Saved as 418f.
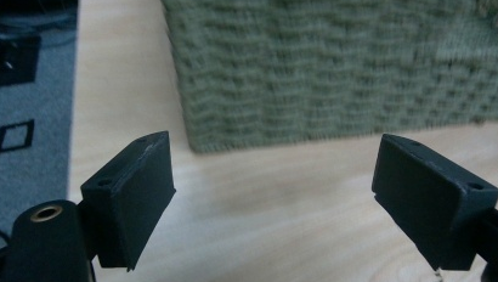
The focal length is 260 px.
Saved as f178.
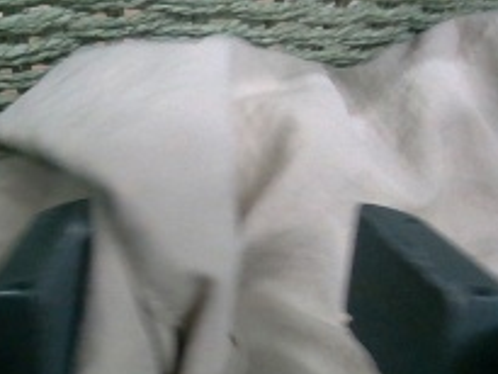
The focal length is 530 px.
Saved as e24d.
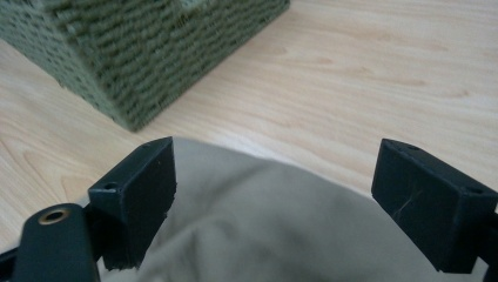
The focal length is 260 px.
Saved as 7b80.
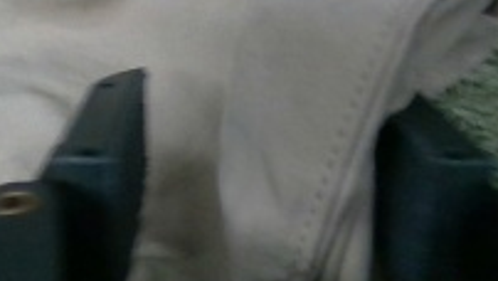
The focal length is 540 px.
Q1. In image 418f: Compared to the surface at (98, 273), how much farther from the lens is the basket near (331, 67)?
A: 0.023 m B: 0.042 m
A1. A

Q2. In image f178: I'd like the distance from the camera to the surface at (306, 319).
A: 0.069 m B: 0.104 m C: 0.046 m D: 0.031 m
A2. B

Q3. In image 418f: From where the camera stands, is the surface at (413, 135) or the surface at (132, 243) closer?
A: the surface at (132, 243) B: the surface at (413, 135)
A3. A

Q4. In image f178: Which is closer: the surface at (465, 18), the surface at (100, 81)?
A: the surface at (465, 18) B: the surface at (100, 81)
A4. B

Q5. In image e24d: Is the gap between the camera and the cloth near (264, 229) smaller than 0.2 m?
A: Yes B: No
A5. A

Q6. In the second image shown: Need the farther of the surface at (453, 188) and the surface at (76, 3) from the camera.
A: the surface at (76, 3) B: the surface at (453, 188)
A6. B

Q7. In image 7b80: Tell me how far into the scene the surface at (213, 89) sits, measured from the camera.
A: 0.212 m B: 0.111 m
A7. B

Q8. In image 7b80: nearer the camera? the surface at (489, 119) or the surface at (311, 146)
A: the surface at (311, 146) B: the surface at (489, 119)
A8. A

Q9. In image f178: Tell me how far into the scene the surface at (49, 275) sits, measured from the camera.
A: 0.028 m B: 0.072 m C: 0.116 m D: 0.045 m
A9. B

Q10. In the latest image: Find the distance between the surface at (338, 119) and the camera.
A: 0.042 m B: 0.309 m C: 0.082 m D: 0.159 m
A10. C

